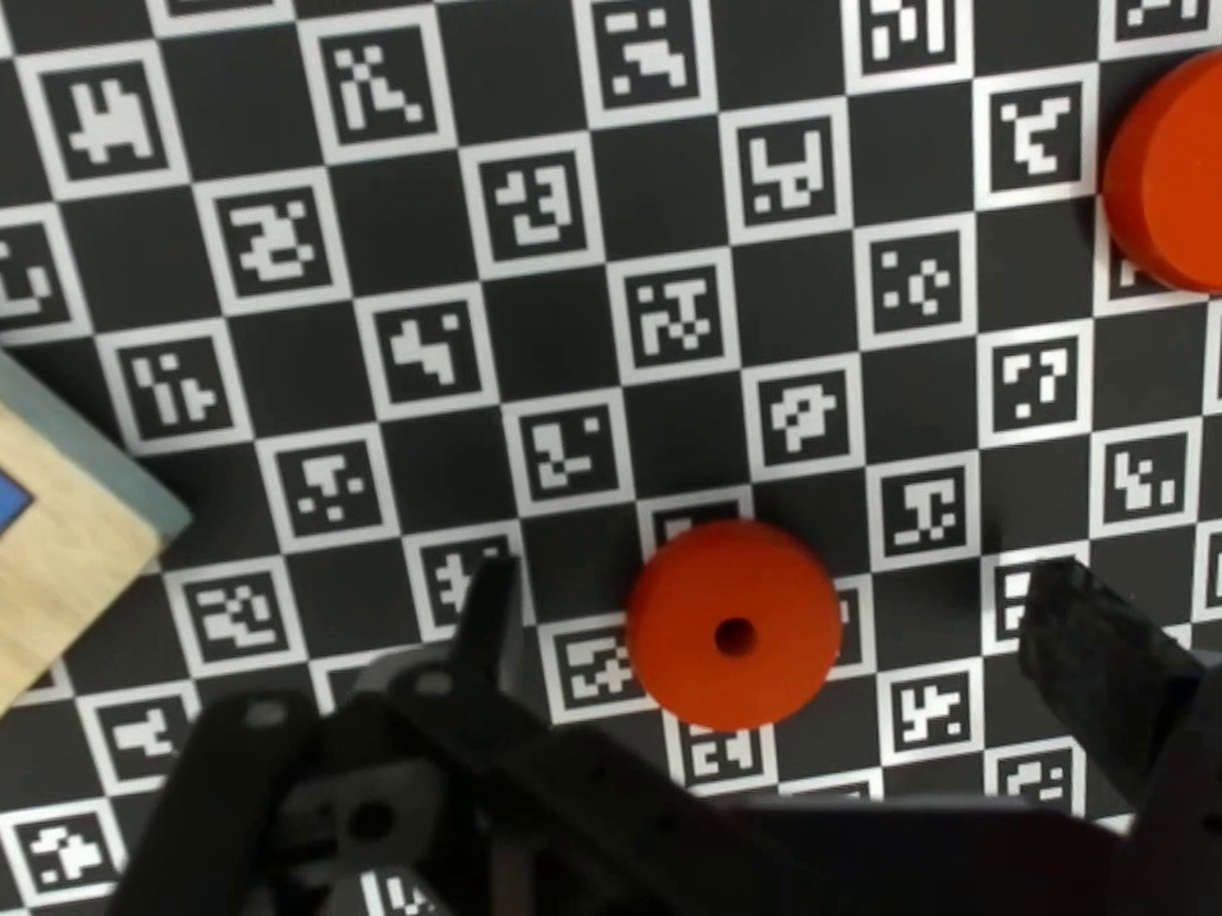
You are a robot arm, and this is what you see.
How much jaw opening does the orange disc at (733, 600) require? In meters, please. No need to be exact. Just the number. 0.04
I'd like the distance from the camera to the checkered board. In meters, please. No need to be exact. Just the number. 0.15
